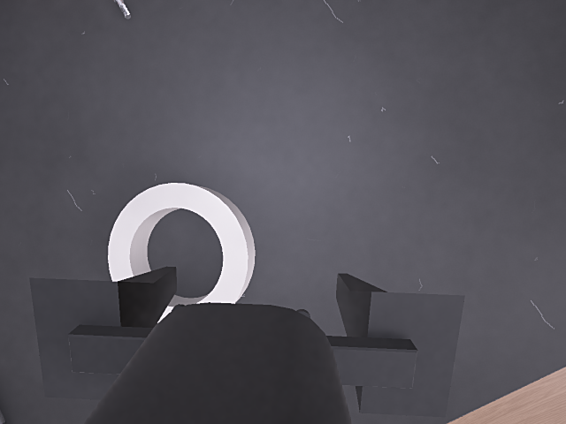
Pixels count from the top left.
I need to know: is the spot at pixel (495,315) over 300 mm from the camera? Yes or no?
no
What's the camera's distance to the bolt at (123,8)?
251 mm
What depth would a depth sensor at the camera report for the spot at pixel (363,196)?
234 mm
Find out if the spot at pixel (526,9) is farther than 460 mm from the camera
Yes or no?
no
